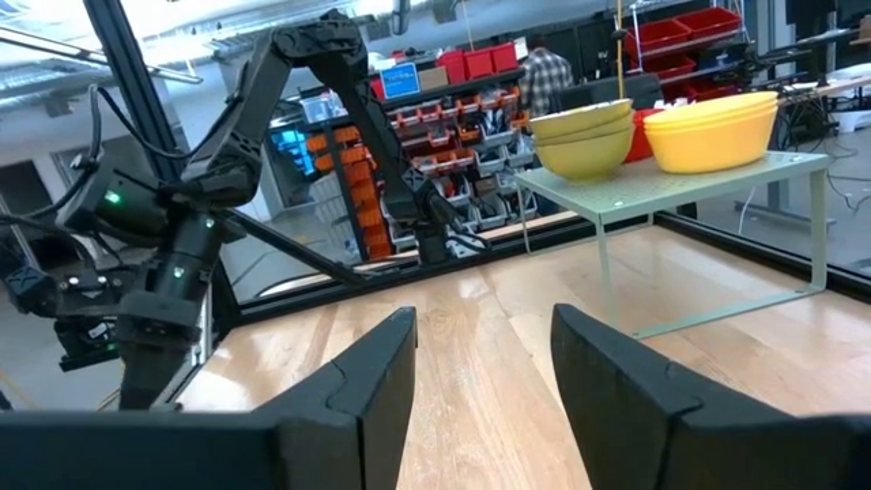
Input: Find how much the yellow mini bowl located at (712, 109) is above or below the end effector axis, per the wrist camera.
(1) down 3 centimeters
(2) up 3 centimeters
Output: 2
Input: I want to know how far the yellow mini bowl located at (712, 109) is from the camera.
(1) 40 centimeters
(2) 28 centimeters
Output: 1
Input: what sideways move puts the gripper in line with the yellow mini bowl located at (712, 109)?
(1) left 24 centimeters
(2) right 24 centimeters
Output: 2
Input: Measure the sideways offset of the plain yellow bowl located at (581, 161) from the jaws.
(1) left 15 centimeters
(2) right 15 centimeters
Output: 2
